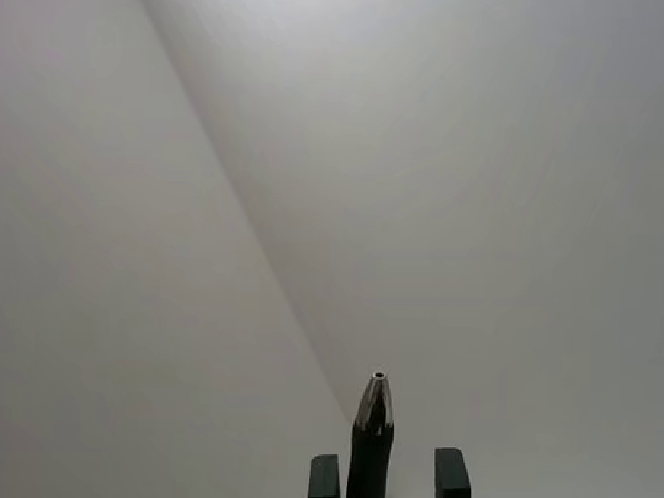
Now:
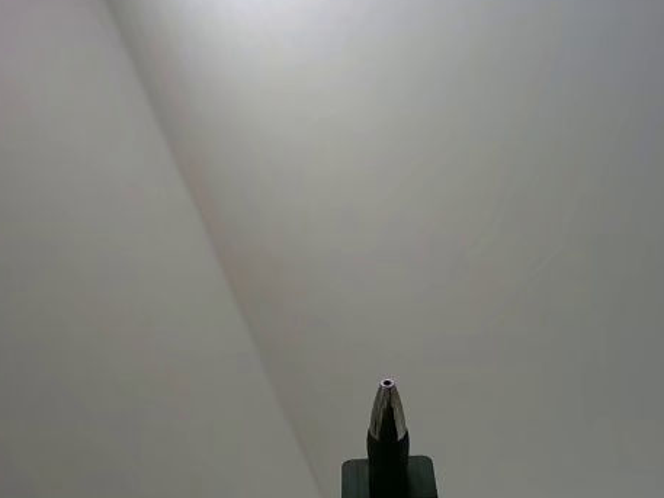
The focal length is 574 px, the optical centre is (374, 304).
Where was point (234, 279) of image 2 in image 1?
[261, 242]
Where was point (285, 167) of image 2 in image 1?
[306, 124]
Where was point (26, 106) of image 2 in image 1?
[46, 75]
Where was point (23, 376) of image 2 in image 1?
[61, 343]
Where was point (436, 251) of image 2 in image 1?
[463, 201]
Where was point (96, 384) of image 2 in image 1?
[131, 348]
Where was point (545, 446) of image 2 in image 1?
[581, 395]
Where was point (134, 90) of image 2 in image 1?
[151, 54]
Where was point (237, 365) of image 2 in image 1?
[269, 327]
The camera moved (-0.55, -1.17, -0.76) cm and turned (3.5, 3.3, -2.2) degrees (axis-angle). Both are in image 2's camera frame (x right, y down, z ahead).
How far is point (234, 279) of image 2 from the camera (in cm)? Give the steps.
In image 1: (261, 242)
Lens distortion: small
Corrected for the turn = (261, 242) rotated by (-3.5, -3.3, 2.2) degrees = (229, 272)
Parallax in y = 272 - 279 = -7 px, too small to triangulate
Estimated depth ≈ 85.8 cm
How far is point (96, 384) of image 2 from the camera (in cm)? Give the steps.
In image 1: (131, 348)
Lens distortion: small
Corrected for the turn = (131, 348) rotated by (-3.5, -3.3, 2.2) degrees = (87, 375)
Parallax in x = 87 - 96 = -9 px, too small to triangulate
Estimated depth ≈ 66.6 cm
